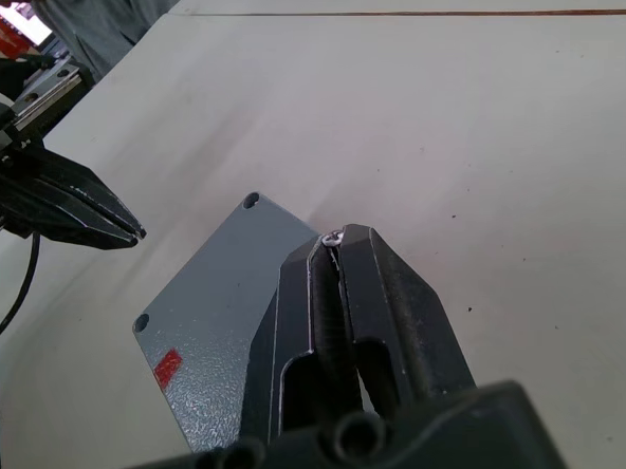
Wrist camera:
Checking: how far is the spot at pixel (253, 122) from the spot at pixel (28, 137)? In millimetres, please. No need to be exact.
155
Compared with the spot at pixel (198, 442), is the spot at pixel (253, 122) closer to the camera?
no
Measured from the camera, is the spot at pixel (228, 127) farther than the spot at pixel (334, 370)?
yes
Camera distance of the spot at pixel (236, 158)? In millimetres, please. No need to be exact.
292
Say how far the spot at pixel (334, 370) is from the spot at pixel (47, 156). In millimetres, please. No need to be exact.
180
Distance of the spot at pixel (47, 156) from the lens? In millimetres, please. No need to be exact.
184
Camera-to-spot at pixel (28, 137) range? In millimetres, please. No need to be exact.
183
